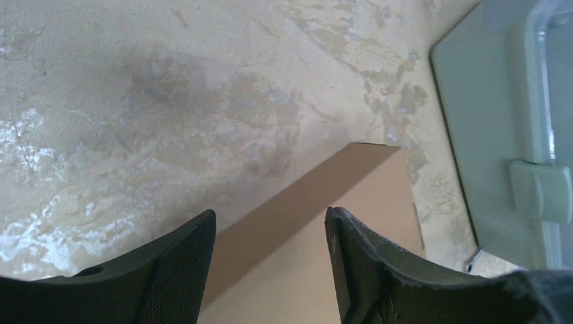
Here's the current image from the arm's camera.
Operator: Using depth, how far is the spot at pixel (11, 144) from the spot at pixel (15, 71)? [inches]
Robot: 1.5
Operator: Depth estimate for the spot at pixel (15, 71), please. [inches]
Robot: 6.0
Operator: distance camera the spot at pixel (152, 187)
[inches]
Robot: 7.9
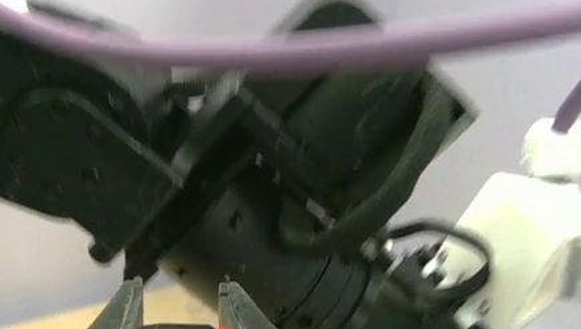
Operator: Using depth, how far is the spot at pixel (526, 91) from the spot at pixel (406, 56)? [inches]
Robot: 22.7
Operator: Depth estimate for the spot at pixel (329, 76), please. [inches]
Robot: 7.4
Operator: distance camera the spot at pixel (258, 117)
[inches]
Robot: 7.3
